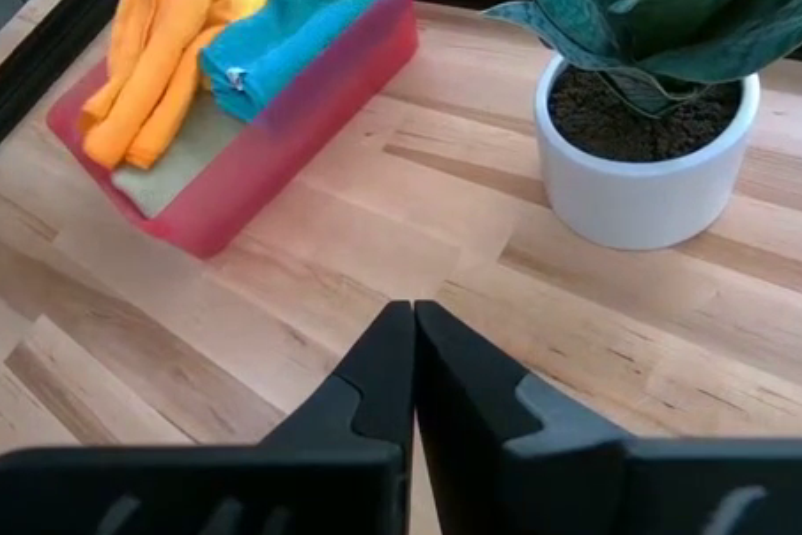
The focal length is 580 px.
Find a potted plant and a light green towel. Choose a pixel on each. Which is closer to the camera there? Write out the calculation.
Potted plant: pixel (650, 117), depth ≈ 27.1 cm
Light green towel: pixel (179, 163), depth ≈ 40.7 cm
Compare the depths: 27.1 < 40.7
Closer: potted plant
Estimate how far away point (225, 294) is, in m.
0.39
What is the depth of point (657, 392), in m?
0.27
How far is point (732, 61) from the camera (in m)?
0.17
